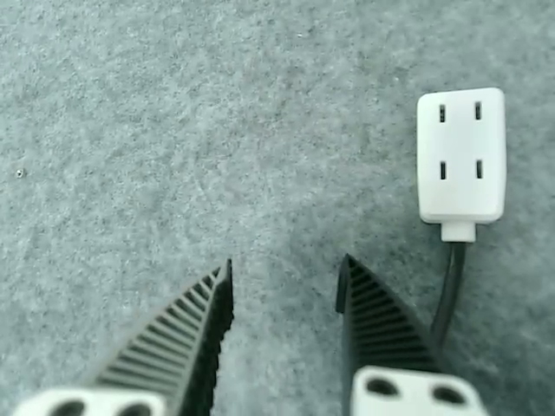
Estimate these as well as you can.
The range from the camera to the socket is 143 mm.
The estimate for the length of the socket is 56 mm.
